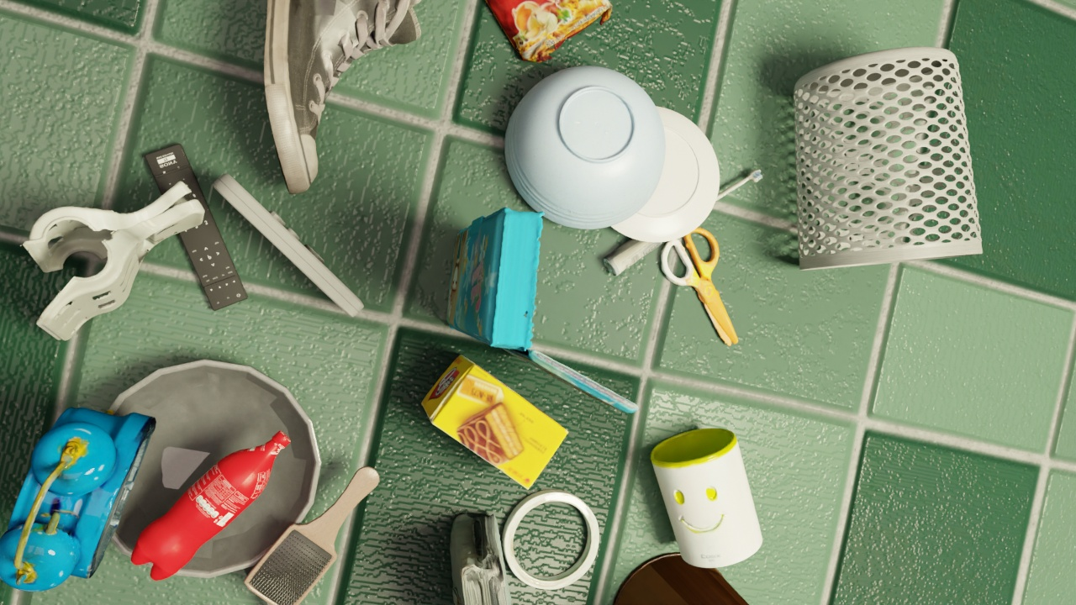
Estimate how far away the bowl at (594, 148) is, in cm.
68.2
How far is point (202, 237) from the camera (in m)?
0.645
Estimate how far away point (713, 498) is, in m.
0.691
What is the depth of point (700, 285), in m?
0.756
